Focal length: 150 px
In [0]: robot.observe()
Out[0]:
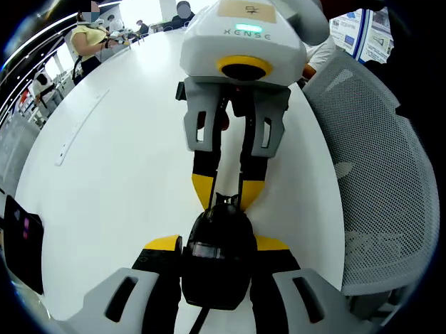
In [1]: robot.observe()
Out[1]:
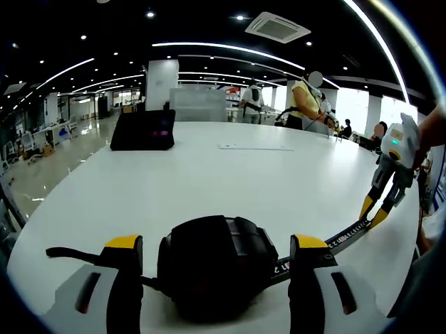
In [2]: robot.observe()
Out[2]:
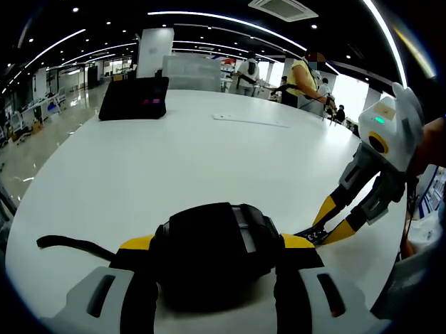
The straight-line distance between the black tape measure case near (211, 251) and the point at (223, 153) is 239 mm.
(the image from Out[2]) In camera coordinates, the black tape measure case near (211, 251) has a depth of 63 mm.
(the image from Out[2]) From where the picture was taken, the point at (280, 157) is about 320 mm away.
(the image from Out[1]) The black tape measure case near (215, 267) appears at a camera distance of 57 mm.
